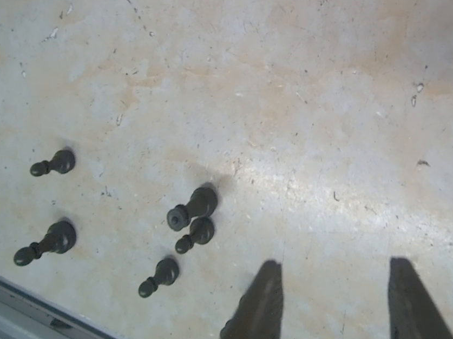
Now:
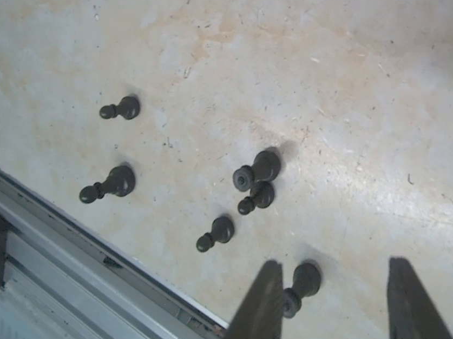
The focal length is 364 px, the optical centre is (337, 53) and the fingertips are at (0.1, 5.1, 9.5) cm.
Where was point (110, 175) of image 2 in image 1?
[48, 233]
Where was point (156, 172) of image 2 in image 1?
[97, 223]
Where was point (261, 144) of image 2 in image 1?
[197, 181]
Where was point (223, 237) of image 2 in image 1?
[167, 279]
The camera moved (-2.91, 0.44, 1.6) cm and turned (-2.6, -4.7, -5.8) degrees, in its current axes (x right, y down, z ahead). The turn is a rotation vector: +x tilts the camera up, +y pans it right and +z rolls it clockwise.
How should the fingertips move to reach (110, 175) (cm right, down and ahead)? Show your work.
Match in image 1: (48, 233)
Lens distortion: small
With the camera's turn undone = (48, 233) rotated by (2.6, 4.7, 5.8) degrees = (84, 177)
Shift in x = 84 − 110 = -26 px
Pixels from centre = 84 − 337 = -253 px
Depth = (focal length × move right − pixels from centre × move ahead) ÷ shift = (364 × (-2.91) − (-253) × 1.6) ÷ (-26) = (-1059.24 − (-404.8)) ÷ (-26) = -654.44 ÷ (-26) = 25.2 cm
Right of the camera ≈ -15.7 cm
Down from the camera ≈ 7.8 cm
From the fingertips = (right, down, depth) − fingertips = (-15.7, 7.8, 25.2) − (0.1, 5.1, 9.5) = (-15.8, 2.7, 15.7) cm
Is that point where the fingertips would close? no
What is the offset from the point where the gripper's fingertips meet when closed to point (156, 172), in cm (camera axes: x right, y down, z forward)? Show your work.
Match in image 1: (97, 223)
Lens distortion: small
With the camera's turn undone = (97, 223) rotated by (2.6, 4.7, 5.8) degrees = (128, 174)
Shift in x = 128 − 156 = -28 px
Pixels from centre = 128 − 337 = -209 px
Depth = (focal length × move right − pixels from centre × move ahead) ÷ shift = (364 × (-2.91) − (-209) × 1.6) ÷ (-28) = (-1059.24 − (-334.4)) ÷ (-28) = -724.84 ÷ (-28) = 25.9 cm
Right of the camera ≈ -12.8 cm
Down from the camera ≈ 7.8 cm
From the fingertips = (right, down, depth) − fingertips = (-12.8, 7.8, 25.9) − (0.1, 5.1, 9.5) = (-12.9, 2.7, 16.4) cm
Is that point where the fingertips would close? no
